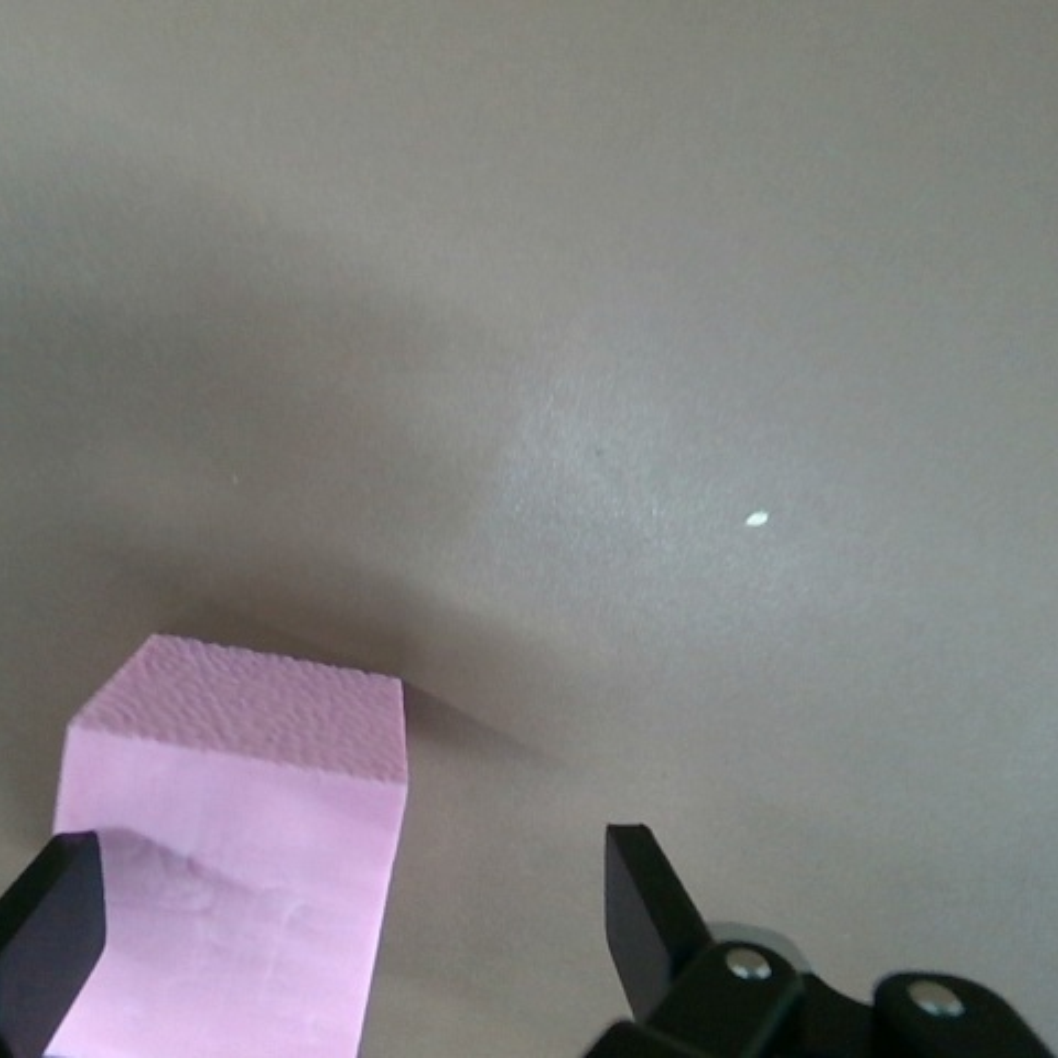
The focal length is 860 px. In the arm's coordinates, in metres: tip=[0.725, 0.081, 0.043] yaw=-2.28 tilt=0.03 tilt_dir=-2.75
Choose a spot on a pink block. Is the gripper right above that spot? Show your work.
Pink block: pixel (236, 776)
Where the gripper would land: (354, 842)
Gap right in the picture ≈ -0.020 m
Gap up in the picture ≈ 0.020 m
Picture right, in the arm's axes = (cos(yaw), sin(yaw)) = (cos(-2.28), sin(-2.28)) = (-0.651, -0.759)
Picture up, in the arm's axes = (-sin(yaw), cos(yaw)) = (0.759, -0.651)
Move = gap right * picture right + gap up * picture up = -0.020 * (-0.651, -0.759) + 0.020 * (0.759, -0.651) = (0.028, 0.002) m
New position = tip + move = (0.725, 0.081) + (0.028, 0.002) = (0.753, 0.083) m
Distance to move = sqrt(0.028^2 + 0.002^2) = 0.028 m
Lined up (within 0.02 m)? 0.028 >= 0.02, so no
